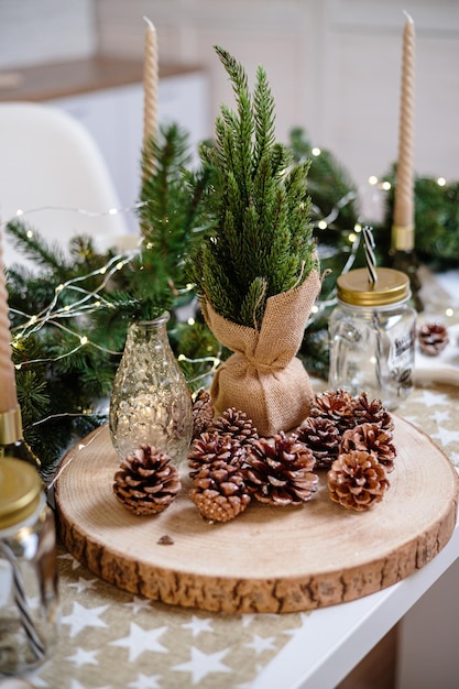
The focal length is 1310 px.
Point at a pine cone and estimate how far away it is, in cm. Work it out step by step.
Pixel: (281, 470)
Endpoints: (252, 445), (310, 496)
Apparent size = sqrt((310 - 252)**2 + (496 - 445)**2) = 77 px
True size ~ 6.4 cm
Distance from the camera = focal length * true size / apparent size = 1310 * 6.4 / 77 = 108.9 cm
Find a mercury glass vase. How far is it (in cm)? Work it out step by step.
Pixel: (150, 394)
Endpoints: (145, 321), (175, 463)
Apparent size = sqrt((175 - 145)**2 + (463 - 321)**2) = 145 px
True size ~ 12.3 cm
Distance from the camera = focal length * true size / apparent size = 1310 * 12.3 / 145 = 111.1 cm
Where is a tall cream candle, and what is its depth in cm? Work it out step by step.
Pixel: (405, 146)
Endpoints: (401, 250), (407, 14)
Apparent size = sqrt((407 - 401)**2 + (250 - 14)**2) = 236 px
True size ~ 26.2 cm
Distance from the camera = focal length * true size / apparent size = 1310 * 26.2 / 236 = 145.4 cm
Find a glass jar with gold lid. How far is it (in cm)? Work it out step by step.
Pixel: (373, 336)
Endpoints: (365, 269), (374, 397)
Apparent size = sqrt((374 - 365)**2 + (397 - 269)**2) = 128 px
True size ~ 12.6 cm
Distance from the camera = focal length * true size / apparent size = 1310 * 12.6 / 128 = 129.0 cm
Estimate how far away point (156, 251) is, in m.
0.996
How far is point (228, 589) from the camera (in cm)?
100.0
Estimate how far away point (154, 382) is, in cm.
110.6
